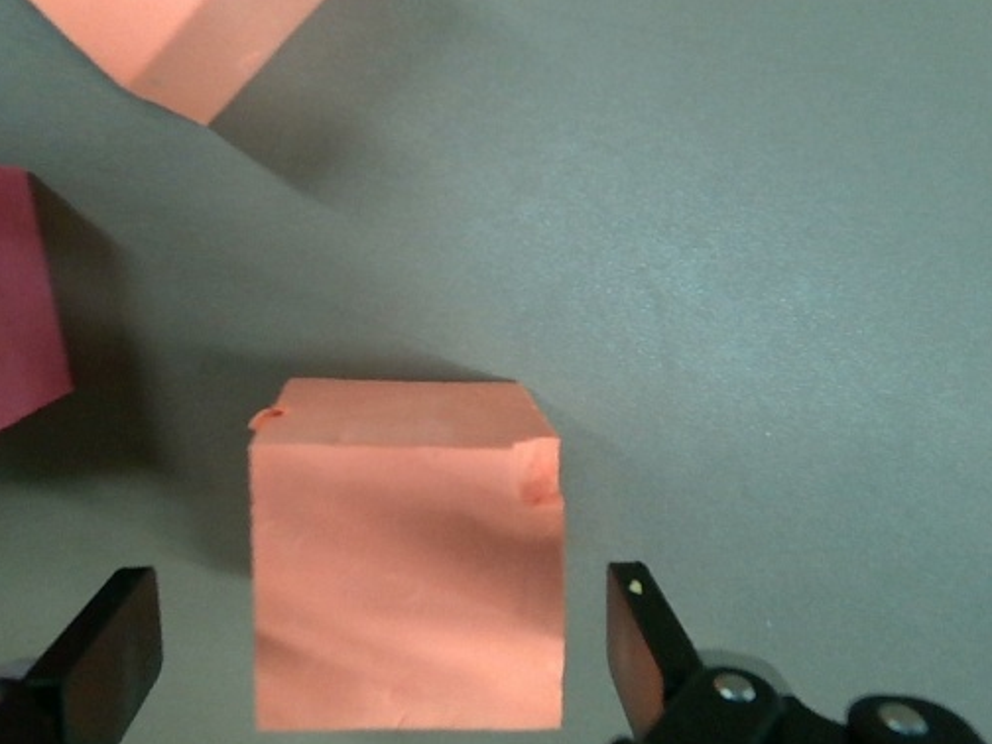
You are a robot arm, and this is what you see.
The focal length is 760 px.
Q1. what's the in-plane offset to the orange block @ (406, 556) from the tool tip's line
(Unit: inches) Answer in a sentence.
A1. It needs 0.2 in right and 0.4 in up.

